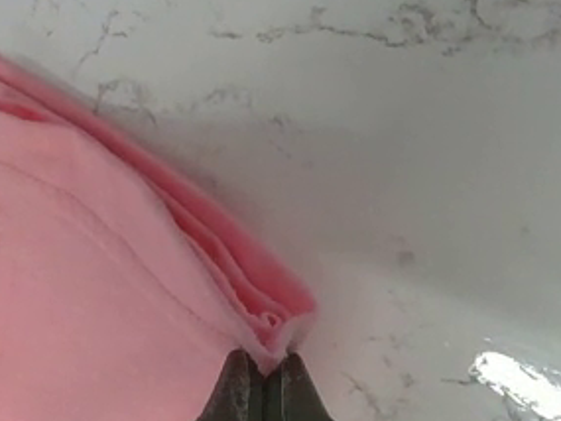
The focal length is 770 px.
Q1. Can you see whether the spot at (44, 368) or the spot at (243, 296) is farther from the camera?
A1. The spot at (44, 368).

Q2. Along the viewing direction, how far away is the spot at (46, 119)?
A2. ~19.2 centimetres.

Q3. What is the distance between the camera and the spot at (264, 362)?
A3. ~13.7 centimetres.

